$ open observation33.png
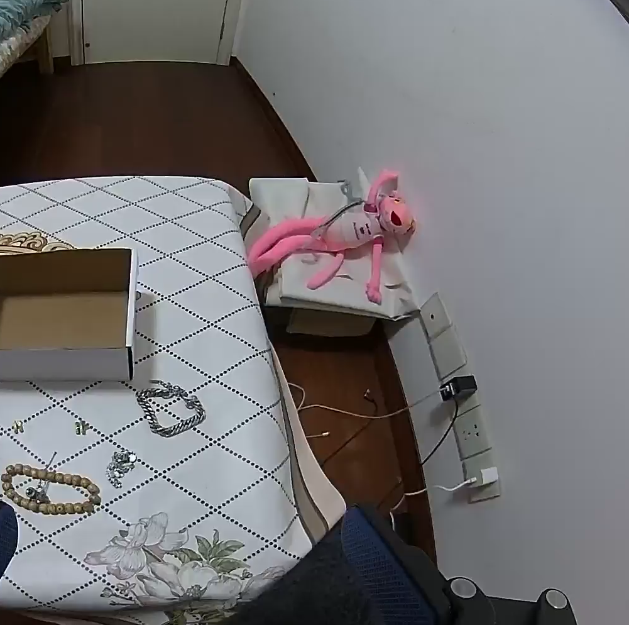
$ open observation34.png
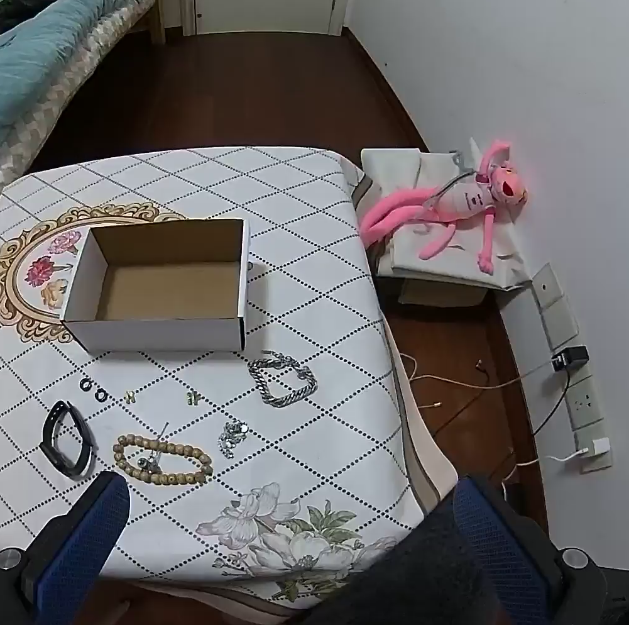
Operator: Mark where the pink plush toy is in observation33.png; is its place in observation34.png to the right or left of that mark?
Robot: right
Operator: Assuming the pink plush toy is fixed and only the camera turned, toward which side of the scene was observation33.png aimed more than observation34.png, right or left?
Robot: right
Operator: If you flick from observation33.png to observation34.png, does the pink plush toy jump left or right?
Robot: right
